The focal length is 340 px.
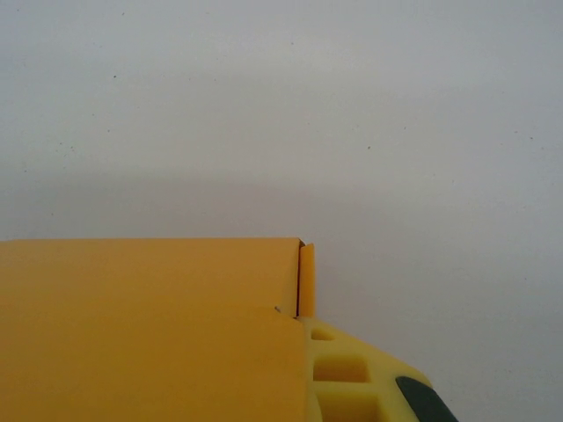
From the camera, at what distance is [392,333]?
0.165 meters

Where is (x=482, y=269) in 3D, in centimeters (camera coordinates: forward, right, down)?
(17.4, 10.2, 3.0)

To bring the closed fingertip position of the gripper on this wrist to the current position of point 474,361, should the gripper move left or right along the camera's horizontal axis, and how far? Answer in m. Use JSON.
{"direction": "right", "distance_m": 0.087}

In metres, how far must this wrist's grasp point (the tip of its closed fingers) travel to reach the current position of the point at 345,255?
0.097

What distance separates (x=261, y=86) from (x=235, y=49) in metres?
0.047

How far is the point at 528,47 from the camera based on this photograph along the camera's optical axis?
239 mm

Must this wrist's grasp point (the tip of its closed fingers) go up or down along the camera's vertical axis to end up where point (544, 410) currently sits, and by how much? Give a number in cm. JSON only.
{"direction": "down", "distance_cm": 5.0}

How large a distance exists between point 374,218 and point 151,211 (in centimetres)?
13.1

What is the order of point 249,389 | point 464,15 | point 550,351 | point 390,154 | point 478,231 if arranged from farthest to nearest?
point 464,15, point 390,154, point 478,231, point 550,351, point 249,389

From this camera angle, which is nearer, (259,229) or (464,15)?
(259,229)

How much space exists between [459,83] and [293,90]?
4.44 inches

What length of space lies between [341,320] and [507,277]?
0.283 feet

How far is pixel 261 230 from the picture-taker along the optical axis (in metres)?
0.195

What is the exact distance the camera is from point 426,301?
170 millimetres

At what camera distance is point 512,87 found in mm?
224

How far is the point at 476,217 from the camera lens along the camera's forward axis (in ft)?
0.612

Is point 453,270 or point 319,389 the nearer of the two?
point 319,389

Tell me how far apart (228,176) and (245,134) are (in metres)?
0.033

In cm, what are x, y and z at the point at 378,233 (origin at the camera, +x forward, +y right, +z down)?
(18.8, 5.2, 1.3)

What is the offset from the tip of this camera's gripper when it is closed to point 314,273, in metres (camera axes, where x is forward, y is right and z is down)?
(0.084, 0.015, -0.003)

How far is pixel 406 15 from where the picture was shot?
0.874 ft

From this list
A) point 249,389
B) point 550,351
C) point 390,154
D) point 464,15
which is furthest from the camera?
point 464,15

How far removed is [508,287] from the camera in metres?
0.169

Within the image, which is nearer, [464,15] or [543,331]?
[543,331]

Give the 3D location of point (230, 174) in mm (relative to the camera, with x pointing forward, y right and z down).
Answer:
(214, -33, -22)

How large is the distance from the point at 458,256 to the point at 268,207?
0.347ft

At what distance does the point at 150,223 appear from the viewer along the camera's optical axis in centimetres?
20.3
